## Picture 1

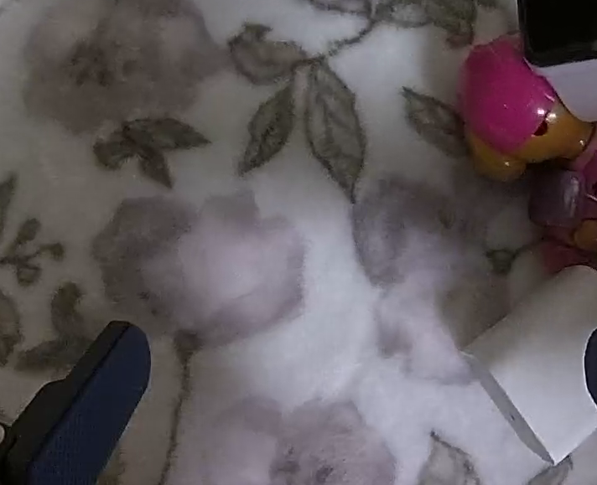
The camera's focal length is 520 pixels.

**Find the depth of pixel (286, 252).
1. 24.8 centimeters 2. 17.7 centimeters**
2. 17.7 centimeters

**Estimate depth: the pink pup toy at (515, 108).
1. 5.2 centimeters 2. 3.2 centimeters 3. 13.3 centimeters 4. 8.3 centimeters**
3. 13.3 centimeters

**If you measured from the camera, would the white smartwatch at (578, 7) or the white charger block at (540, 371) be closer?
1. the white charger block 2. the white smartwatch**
2. the white smartwatch

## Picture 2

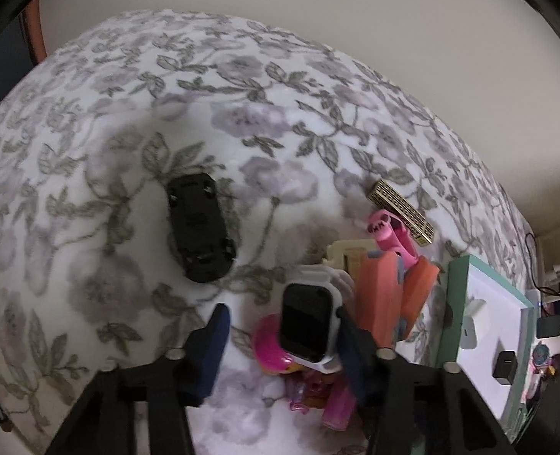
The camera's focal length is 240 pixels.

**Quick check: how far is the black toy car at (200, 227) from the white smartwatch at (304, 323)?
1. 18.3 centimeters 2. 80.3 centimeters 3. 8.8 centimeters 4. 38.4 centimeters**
3. 8.8 centimeters

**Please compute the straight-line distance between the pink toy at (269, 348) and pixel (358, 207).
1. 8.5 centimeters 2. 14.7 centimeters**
2. 14.7 centimeters

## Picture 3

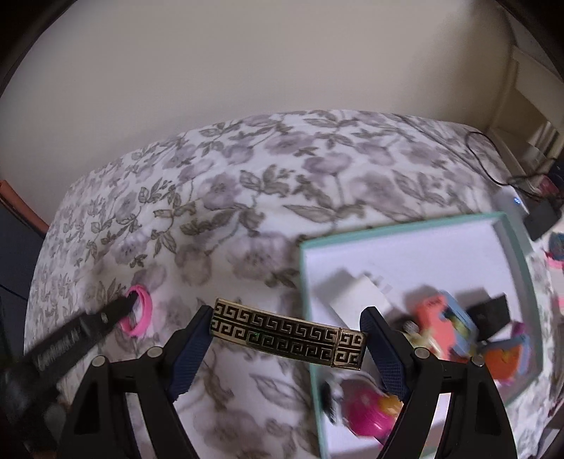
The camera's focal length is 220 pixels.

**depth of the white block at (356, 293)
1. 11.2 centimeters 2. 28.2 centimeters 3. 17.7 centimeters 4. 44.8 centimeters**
3. 17.7 centimeters

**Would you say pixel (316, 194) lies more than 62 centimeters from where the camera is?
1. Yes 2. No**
2. No

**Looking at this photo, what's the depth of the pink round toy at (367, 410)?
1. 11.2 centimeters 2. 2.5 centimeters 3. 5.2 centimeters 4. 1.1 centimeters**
1. 11.2 centimeters

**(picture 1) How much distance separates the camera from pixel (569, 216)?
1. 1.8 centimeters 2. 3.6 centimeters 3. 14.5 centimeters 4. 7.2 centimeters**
3. 14.5 centimeters

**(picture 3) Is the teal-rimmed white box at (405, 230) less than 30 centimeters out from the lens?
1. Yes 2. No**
1. Yes

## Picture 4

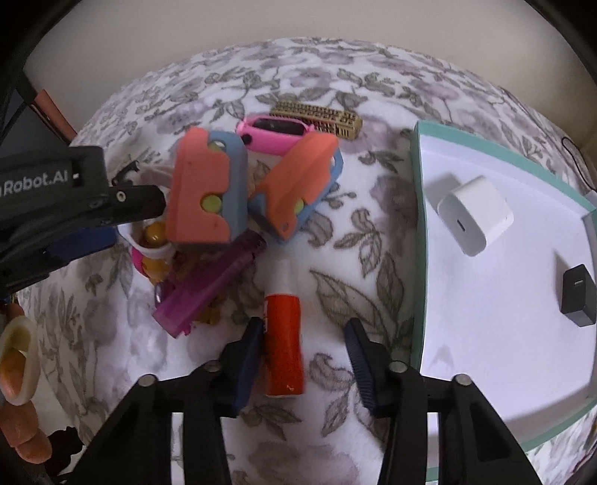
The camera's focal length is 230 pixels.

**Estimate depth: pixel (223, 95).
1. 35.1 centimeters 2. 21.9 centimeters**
2. 21.9 centimeters

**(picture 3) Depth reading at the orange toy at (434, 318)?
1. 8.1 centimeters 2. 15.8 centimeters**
2. 15.8 centimeters

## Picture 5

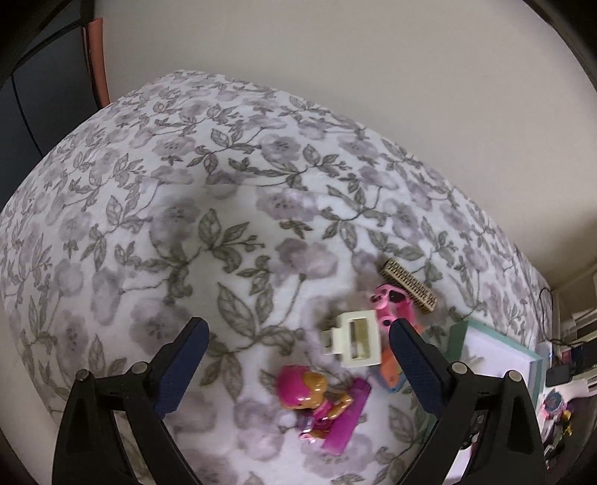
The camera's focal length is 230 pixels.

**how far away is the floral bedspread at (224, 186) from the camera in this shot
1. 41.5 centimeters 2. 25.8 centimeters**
2. 25.8 centimeters

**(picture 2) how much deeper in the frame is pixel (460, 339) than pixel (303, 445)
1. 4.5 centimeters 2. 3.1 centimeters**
2. 3.1 centimeters

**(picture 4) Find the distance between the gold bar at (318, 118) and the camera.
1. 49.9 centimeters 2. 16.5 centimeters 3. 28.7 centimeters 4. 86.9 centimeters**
2. 16.5 centimeters

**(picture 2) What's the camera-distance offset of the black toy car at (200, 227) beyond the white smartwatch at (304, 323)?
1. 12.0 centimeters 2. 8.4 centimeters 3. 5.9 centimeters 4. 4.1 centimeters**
4. 4.1 centimeters

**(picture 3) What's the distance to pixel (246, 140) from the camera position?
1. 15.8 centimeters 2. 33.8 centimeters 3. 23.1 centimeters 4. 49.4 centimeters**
2. 33.8 centimeters

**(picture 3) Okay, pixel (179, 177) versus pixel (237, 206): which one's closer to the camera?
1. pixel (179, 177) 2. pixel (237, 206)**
2. pixel (237, 206)

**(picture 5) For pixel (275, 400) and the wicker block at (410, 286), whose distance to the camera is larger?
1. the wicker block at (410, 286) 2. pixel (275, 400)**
1. the wicker block at (410, 286)

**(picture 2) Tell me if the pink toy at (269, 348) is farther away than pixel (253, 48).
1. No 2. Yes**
1. No

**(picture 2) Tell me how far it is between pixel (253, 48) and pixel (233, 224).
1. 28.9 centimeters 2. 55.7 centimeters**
1. 28.9 centimeters

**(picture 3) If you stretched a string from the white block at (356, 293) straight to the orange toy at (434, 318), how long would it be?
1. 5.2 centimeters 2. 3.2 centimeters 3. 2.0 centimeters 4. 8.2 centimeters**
4. 8.2 centimeters

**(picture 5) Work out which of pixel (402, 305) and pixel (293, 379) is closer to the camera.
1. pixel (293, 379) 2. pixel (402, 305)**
1. pixel (293, 379)

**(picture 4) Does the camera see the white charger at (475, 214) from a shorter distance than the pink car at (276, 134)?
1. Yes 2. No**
1. Yes

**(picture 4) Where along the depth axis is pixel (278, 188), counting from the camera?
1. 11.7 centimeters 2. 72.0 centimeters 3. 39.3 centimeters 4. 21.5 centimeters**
1. 11.7 centimeters

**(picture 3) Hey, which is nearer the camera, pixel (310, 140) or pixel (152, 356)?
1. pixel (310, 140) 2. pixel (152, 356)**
2. pixel (152, 356)

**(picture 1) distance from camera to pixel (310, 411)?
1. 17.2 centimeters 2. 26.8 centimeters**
1. 17.2 centimeters

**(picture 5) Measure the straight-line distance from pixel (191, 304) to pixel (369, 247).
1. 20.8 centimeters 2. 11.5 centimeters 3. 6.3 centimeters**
1. 20.8 centimeters

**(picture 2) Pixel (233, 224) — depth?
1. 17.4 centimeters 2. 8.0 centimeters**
1. 17.4 centimeters

